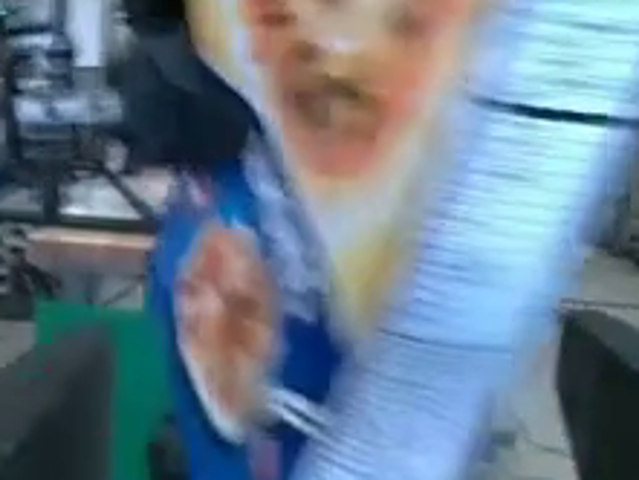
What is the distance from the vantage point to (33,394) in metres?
0.082

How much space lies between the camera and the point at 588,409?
4.00 inches

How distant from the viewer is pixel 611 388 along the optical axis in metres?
0.096

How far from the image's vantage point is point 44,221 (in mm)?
2104
